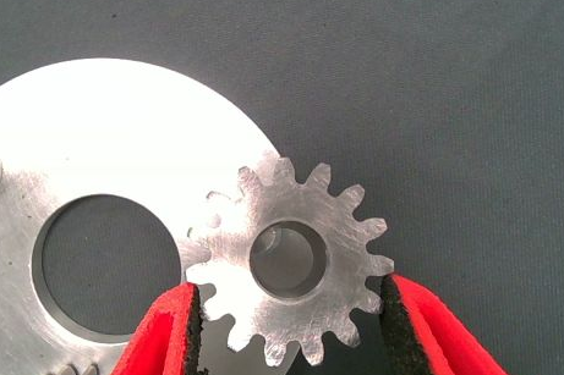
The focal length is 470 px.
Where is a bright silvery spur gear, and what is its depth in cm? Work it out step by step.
Position in the image: (291, 307)
Endpoints: (211, 255), (390, 272)
Size in the image = sqrt((390 - 211)^2 + (272 - 255)^2) = 180 px
Real size ≈ 3.5 cm
Depth = focal length * real size / size in the image = 470 * 3.5 / 180 = 9.1 cm
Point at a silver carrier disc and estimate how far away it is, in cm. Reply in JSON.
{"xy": [74, 130], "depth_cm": 15.0}
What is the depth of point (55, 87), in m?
0.149
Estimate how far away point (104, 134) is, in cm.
15.0
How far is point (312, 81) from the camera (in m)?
0.153
